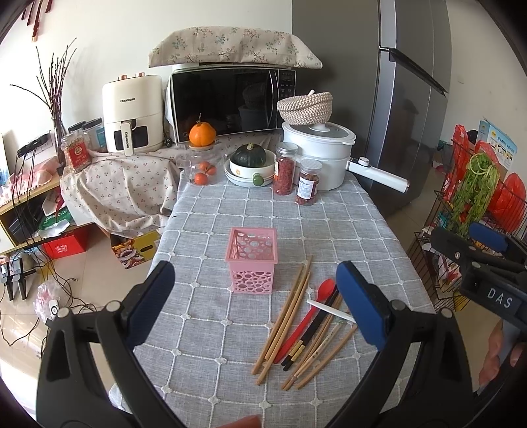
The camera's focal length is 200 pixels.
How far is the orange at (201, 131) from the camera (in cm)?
55.6
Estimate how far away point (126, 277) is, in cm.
67.1
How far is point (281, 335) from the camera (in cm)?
27.0
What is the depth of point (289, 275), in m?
0.38
